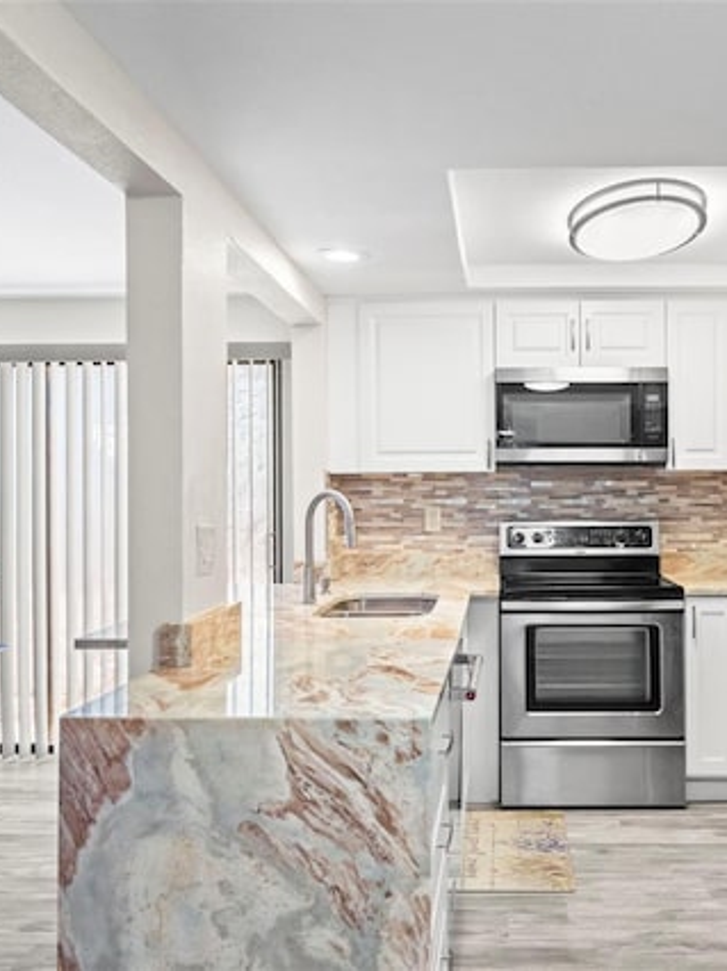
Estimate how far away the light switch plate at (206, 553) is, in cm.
257.4
